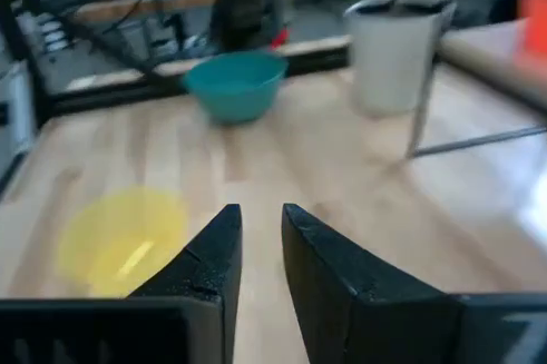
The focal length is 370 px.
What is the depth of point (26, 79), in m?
0.608
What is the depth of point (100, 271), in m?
0.352
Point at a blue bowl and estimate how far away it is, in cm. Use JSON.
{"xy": [247, 74], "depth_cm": 60.9}
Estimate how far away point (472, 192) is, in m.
0.382
